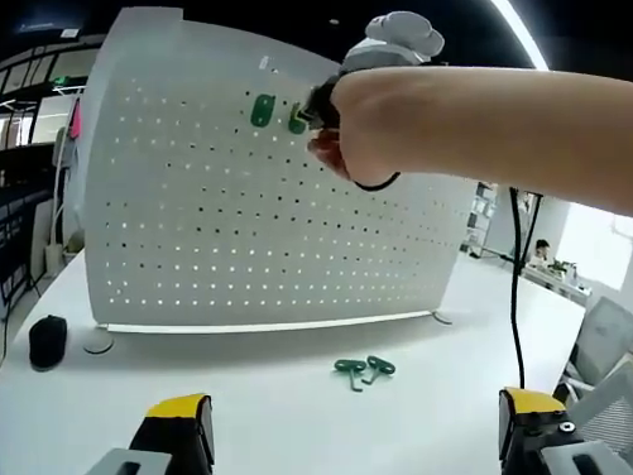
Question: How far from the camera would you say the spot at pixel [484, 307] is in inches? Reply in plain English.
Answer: 28.0 in or so.

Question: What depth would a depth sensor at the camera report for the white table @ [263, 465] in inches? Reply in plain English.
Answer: Depth: 6.7 in.

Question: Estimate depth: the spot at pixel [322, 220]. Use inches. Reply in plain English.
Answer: Close to 15.7 in.

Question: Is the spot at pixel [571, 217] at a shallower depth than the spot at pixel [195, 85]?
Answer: Nope

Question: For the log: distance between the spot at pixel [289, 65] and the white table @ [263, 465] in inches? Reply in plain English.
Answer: Close to 128.2 in.

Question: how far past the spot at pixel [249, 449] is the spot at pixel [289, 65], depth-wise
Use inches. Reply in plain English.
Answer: By about 94.4 in.

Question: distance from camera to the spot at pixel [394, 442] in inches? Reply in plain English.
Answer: I'd estimate 8.5 in.

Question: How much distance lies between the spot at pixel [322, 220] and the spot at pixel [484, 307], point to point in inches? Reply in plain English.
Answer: 25.9 in

